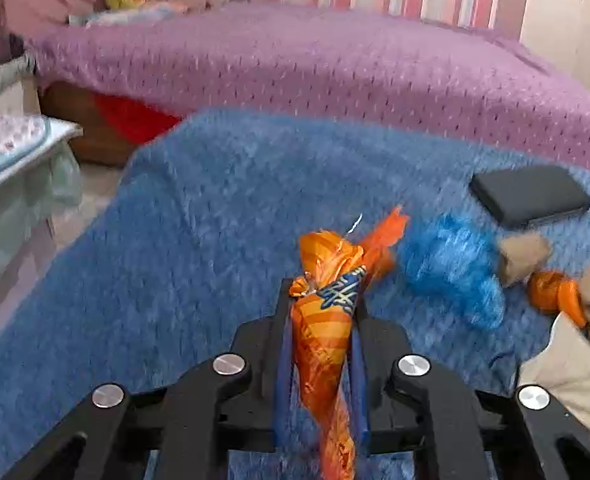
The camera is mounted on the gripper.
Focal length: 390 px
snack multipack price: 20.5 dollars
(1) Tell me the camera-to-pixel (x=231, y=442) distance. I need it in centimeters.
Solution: The camera is 6.9 centimeters from pixel (x=231, y=442).
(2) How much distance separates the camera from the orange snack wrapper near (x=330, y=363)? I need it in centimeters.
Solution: Maybe 9.9 centimeters.
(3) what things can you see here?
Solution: orange wrapper, crumpled blue plastic, flat black item, blue cloth, pink cover, gripper
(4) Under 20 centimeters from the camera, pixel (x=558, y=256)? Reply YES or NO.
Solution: NO
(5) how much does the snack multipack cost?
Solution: the snack multipack costs 20.5 dollars.
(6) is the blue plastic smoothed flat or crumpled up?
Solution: it's crumpled up.
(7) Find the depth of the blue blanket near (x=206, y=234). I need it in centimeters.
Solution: About 30.0 centimeters from the camera.
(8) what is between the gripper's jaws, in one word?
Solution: wrapper
